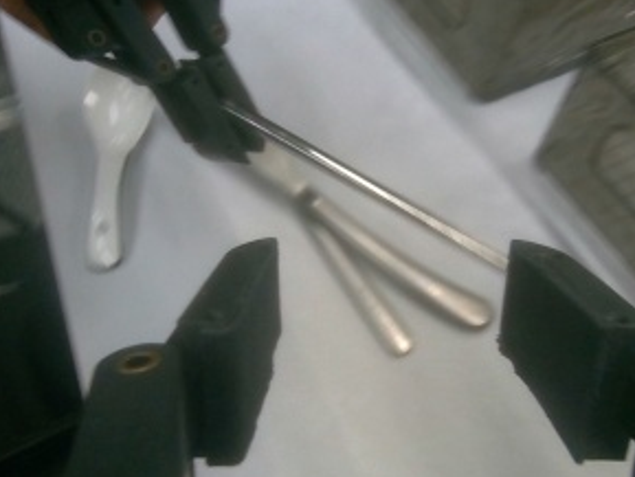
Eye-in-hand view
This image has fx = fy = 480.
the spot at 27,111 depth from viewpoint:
12.2 inches
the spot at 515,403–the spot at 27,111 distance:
12.8 inches
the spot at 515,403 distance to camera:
8.2 inches
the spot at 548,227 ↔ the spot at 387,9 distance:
7.9 inches
